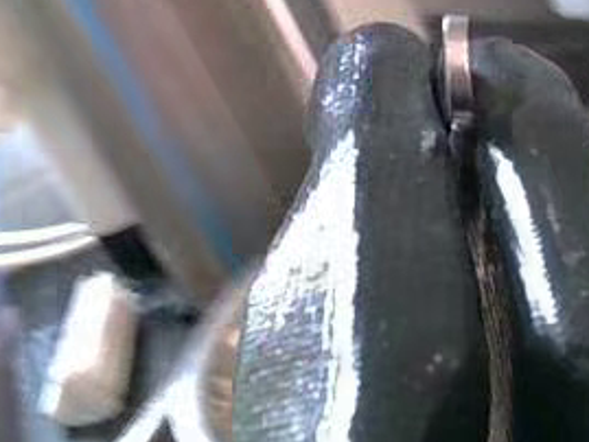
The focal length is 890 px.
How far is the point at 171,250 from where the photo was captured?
367 mm

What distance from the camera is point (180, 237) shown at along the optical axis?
1.185ft

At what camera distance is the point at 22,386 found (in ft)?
1.373

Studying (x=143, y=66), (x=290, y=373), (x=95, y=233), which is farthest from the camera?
(x=95, y=233)

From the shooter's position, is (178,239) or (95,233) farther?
(95,233)

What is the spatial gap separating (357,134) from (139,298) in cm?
36.9

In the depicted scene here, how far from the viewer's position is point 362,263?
61mm

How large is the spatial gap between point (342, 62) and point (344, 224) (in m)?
0.030

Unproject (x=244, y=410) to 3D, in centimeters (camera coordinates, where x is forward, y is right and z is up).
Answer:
(6.0, -0.3, -1.2)

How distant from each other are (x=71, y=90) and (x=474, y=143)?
0.294 meters

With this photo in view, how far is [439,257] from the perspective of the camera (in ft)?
0.204

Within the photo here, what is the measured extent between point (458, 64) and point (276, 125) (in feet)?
0.871

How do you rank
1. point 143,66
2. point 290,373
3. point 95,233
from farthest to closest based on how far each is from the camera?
point 95,233 > point 143,66 > point 290,373

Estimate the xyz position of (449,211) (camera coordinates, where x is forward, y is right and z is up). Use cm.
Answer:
(6.6, 1.2, 0.1)

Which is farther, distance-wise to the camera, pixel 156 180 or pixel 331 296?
pixel 156 180

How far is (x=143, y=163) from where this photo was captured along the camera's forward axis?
35.2 centimetres

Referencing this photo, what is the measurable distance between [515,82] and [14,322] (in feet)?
1.483

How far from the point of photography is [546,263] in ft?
0.204

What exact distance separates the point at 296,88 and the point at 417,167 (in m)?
0.281

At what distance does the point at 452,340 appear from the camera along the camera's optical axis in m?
0.058

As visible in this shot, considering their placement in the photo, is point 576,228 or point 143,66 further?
point 143,66

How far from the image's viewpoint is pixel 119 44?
33.5 cm

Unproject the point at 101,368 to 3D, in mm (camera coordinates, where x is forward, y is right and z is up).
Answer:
(360, -73, -56)
